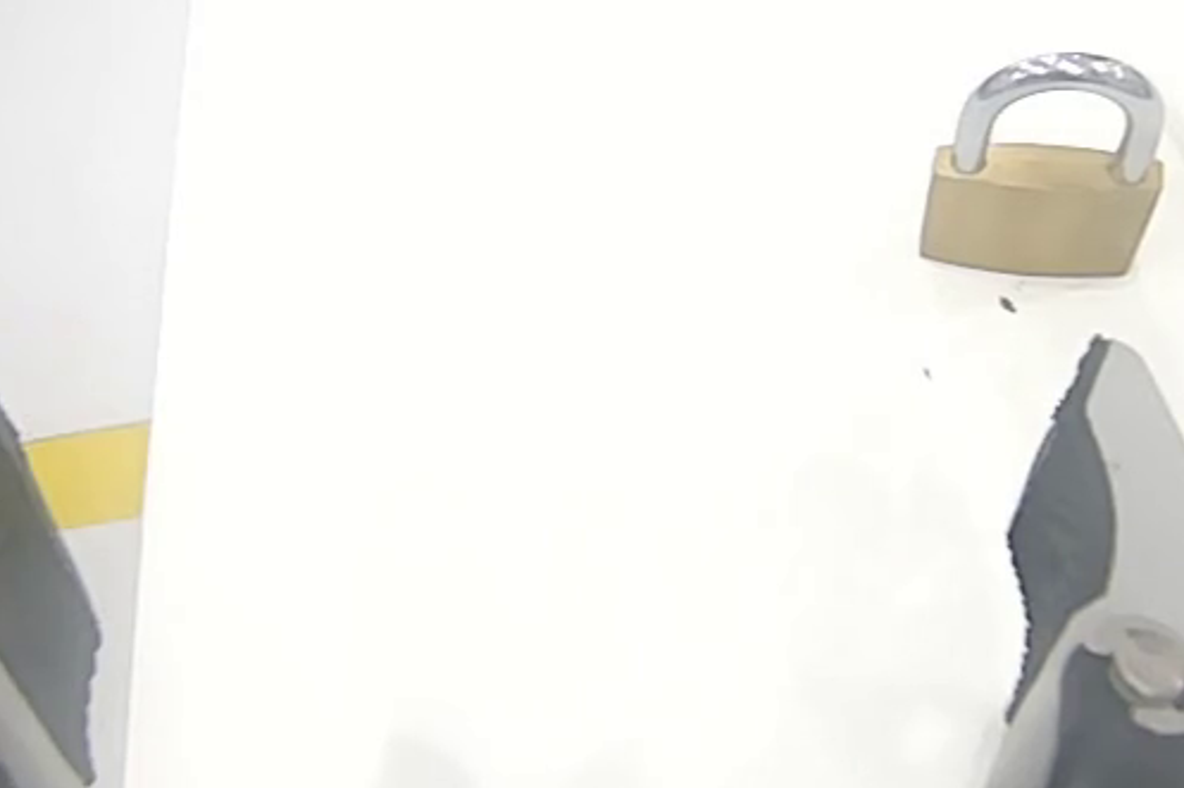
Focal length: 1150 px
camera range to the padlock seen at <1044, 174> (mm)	237
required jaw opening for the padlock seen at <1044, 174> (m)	0.046
